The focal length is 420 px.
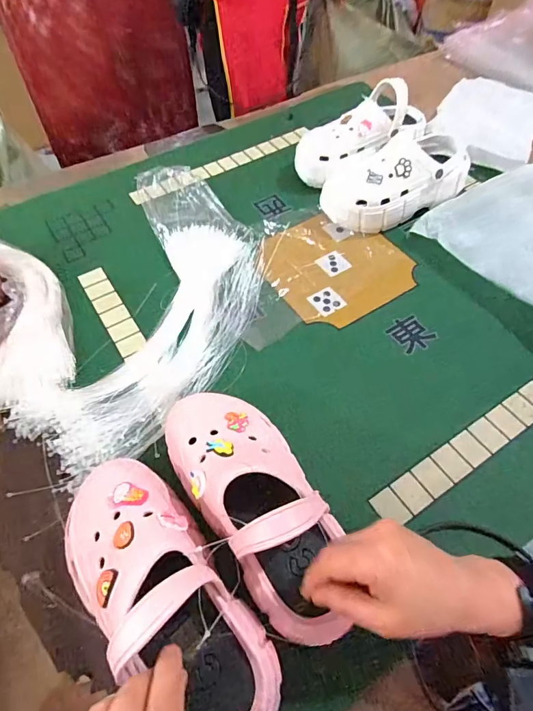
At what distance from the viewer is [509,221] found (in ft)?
2.107

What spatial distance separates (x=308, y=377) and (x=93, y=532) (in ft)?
1.004

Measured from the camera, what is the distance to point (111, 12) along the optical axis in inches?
42.60

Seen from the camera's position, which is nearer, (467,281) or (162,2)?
(467,281)

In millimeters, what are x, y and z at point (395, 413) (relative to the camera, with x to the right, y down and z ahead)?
(158, 71, 518)

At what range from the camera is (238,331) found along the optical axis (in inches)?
22.97

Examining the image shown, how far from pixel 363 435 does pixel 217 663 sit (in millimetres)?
274

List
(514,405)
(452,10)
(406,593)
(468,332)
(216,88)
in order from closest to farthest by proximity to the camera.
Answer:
(406,593)
(514,405)
(468,332)
(216,88)
(452,10)

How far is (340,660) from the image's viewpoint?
0.394m

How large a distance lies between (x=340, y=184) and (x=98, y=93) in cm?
90.5

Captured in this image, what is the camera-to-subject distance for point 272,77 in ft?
3.210

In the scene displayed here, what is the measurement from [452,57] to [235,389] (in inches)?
42.14

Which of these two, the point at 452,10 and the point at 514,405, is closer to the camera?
the point at 514,405

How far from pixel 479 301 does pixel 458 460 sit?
0.244m

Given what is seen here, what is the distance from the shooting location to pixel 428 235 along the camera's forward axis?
661mm

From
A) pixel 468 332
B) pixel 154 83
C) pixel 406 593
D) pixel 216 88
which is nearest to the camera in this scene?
pixel 406 593

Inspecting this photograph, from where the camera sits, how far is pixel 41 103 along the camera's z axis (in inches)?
44.69

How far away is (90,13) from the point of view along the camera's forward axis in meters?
1.074

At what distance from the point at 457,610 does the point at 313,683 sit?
0.589ft

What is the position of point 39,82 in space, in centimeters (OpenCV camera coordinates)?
(-59.6, -71.6, 110.6)

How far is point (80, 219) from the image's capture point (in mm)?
728

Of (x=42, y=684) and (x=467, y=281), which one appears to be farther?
(x=467, y=281)

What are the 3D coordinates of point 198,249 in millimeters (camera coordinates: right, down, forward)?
(-108, -168, 669)
